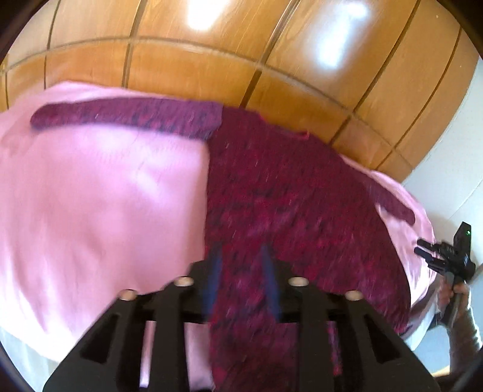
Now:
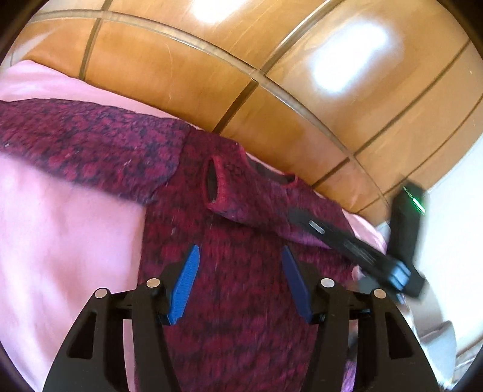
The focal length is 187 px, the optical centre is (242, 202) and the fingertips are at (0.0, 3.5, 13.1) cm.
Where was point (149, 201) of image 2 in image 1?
[208, 137]
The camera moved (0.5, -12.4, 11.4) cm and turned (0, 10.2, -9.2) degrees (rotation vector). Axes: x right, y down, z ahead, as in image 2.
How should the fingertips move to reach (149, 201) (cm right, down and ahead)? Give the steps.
Same point in image 1: (208, 137)
Lens distortion: too large to triangulate
Depth: about 18.1 cm
Right of the camera: about -9.9 cm
Down from the camera: about 0.0 cm
From the fingertips = (right, down, depth) - fingertips = (-9.9, 0.0, 18.1) - (0.0, 3.5, 13.1) = (-9.9, -3.5, 5.0) cm
Would closing now pinch that exact spot? no
